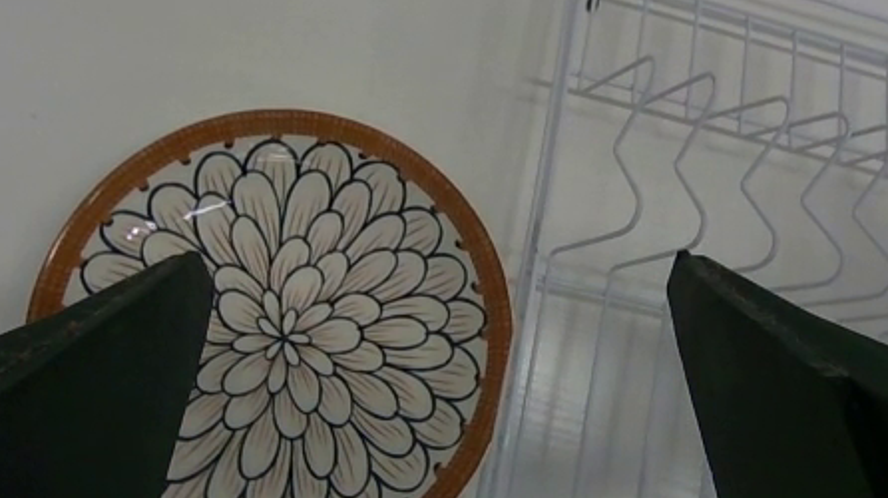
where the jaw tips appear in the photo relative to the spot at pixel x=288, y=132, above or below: below
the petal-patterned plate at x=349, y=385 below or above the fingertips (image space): below
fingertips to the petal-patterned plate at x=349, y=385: 9.1 inches
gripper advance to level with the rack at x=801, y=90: 9.9 inches
